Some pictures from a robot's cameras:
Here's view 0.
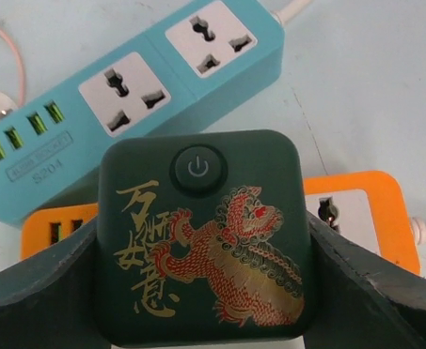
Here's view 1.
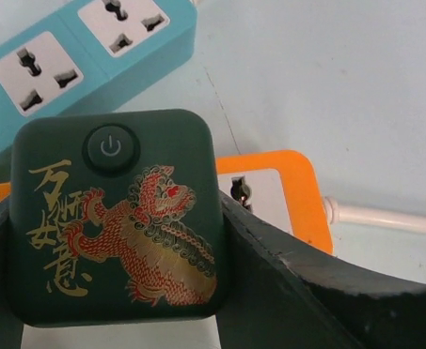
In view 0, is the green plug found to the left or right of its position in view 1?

right

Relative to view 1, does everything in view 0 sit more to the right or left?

right

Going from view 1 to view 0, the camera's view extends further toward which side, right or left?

left

